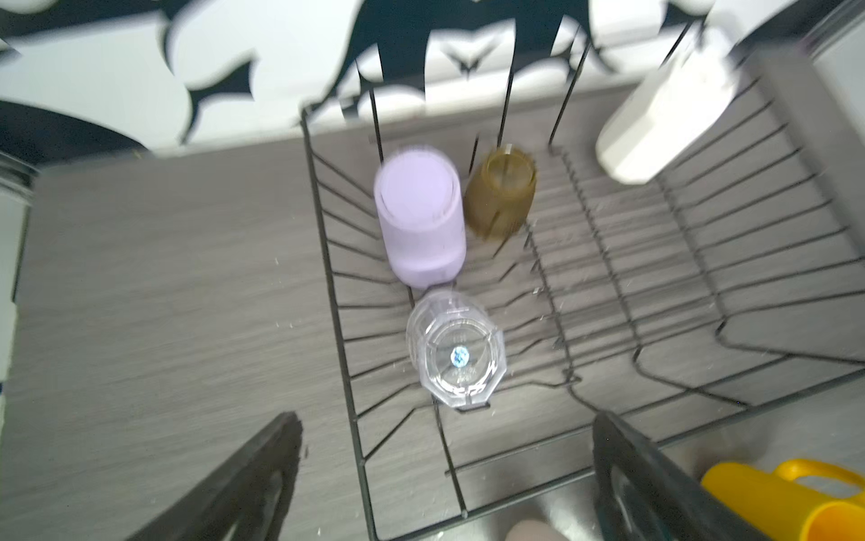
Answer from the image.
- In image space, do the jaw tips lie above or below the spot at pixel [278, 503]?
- above
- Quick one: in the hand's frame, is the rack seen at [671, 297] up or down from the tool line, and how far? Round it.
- down: 4 in
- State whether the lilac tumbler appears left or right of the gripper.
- left
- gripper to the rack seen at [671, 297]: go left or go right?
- right
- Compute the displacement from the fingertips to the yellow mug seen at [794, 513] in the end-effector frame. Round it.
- right: 11 in, down: 7 in, forward: 2 in
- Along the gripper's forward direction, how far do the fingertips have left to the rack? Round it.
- 9 in
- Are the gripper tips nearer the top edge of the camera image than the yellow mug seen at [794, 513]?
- yes
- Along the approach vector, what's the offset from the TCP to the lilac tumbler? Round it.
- 6 in
